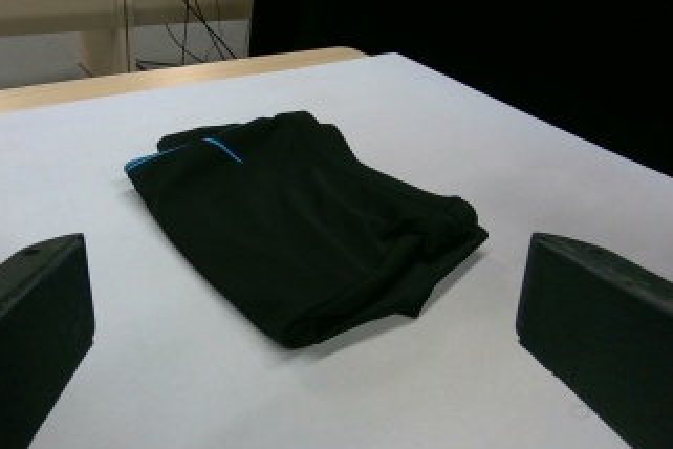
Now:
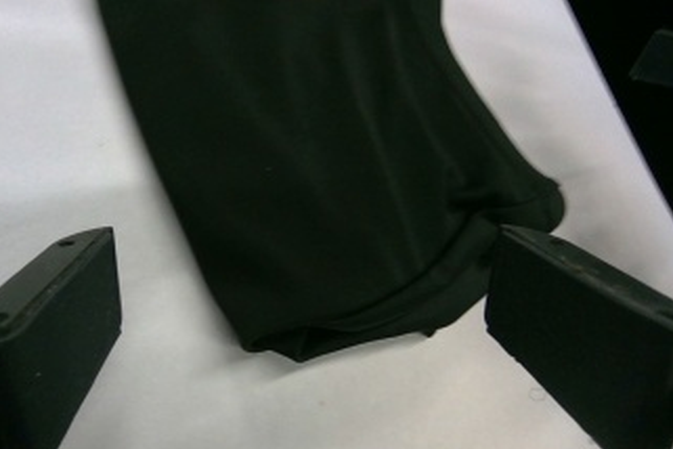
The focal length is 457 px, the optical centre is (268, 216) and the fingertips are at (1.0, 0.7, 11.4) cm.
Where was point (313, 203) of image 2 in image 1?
[291, 266]
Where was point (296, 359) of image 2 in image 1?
[317, 342]
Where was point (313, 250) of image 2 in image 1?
[297, 284]
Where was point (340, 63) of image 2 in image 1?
[289, 202]
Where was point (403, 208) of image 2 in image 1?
[347, 249]
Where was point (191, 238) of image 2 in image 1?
[233, 301]
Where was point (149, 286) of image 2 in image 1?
[223, 333]
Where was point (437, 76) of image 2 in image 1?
[354, 180]
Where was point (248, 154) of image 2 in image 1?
[248, 256]
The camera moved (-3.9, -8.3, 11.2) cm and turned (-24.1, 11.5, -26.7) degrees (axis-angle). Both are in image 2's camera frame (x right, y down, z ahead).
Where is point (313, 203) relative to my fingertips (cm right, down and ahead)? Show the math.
Match in image 1: (291, 266)
Lens distortion: small
Corrected for the turn = (291, 266) rotated by (24.1, -11.5, 26.7) degrees = (220, 58)
Disparity in y = 58 − 203 = -145 px
Pixels from centre = 58 − 216 = -158 px
Depth = (focal length × move down − pixels from centre × move ahead) ÷ disparity = (457 × (-8.3) − (-158) × 11.2) ÷ (-145) = (-3793.1 − (-1769.6)) ÷ (-145) = -2023.5 ÷ (-145) = 14.0 cm
Right of the camera = (x − centre x) × depth ÷ focal length = (313 − 268) × 14.0 ÷ 457 = 1.4 cm
Down from the camera = (y − centre y) × depth ÷ focal length = (203 − 216) × 14.0 ÷ 457 = -0.4 cm
From the fingertips = (right, down, depth) − fingertips = (1.4, -0.4, 14.0) − (1.0, 0.7, 11.4) = (0.4, -1.1, 2.6) cm
If I closed now, would that point be between the fingertips? no
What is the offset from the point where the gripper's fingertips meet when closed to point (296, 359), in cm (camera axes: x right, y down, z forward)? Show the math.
Match in image 1: (317, 342)
Lens distortion: small
Corrected for the turn = (317, 342) rotated by (24.1, -11.5, 26.7) degrees = (210, 140)
Disparity in y = 140 − 359 = -219 px
Pixels from centre = 140 − 216 = -76 px
Depth = (focal length × move down − pixels from centre × move ahead) ÷ disparity = (457 × (-8.3) − (-76) × 11.2) ÷ (-219) = (-3793.1 − (-851.2)) ÷ (-219) = -2941.9 ÷ (-219) = 13.4 cm
Right of the camera = (x − centre x) × depth ÷ focal length = (296 − 268) × 13.4 ÷ 457 = 0.8 cm
Down from the camera = (y − centre y) × depth ÷ focal length = (359 − 216) × 13.4 ÷ 457 = 4.2 cm
From the fingertips = (right, down, depth) − fingertips = (0.8, 4.2, 13.4) − (1.0, 0.7, 11.4) = (-0.2, 3.5, 2.0) cm
If I closed now, would that point be between the fingertips? no
